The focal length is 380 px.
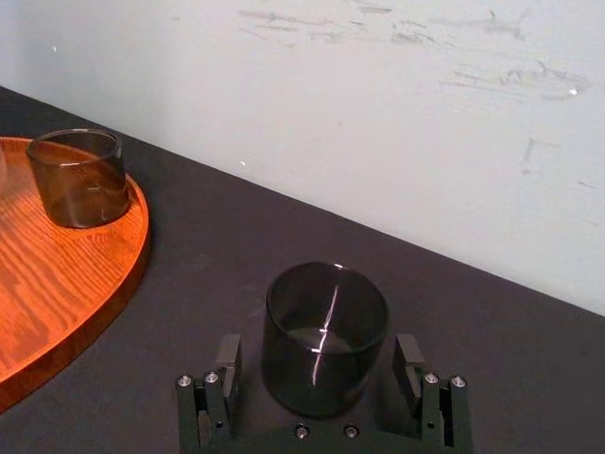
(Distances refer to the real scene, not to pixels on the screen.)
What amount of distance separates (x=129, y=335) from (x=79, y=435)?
62 mm

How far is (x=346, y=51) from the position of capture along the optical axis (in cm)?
31.8

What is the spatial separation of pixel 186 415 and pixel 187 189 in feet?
0.93

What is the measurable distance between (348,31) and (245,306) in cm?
23.3

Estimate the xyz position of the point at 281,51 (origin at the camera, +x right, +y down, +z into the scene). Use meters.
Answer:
(-0.019, -0.159, 0.345)

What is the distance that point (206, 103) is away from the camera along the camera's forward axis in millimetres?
411

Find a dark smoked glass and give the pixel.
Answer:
(324,332)

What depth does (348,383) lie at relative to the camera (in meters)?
0.19

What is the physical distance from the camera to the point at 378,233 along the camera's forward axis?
36.7 centimetres

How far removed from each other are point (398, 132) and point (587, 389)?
0.23m

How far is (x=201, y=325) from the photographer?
251 mm

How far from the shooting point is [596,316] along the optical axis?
30.4cm

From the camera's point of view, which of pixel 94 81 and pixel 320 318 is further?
pixel 94 81

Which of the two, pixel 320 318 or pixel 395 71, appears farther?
pixel 395 71

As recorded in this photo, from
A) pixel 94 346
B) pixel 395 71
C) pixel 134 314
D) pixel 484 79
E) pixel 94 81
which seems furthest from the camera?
pixel 94 81

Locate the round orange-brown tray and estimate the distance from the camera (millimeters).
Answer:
[52, 274], 266 millimeters

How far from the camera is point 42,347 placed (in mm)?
218

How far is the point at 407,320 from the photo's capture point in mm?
277

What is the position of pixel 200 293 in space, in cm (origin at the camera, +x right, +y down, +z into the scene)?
(-7.4, 4.8, 27.4)
